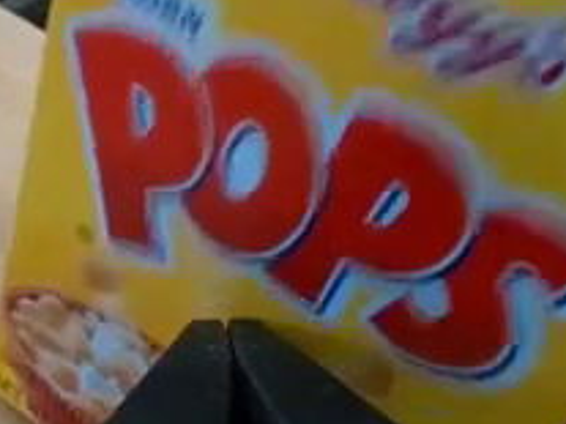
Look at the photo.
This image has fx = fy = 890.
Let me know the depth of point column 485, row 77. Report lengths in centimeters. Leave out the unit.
7.7
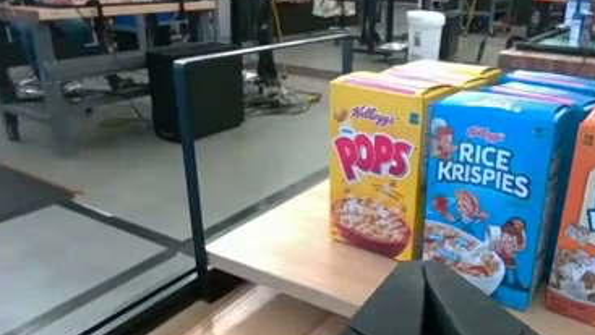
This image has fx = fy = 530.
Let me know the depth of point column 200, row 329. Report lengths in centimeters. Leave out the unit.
37.5
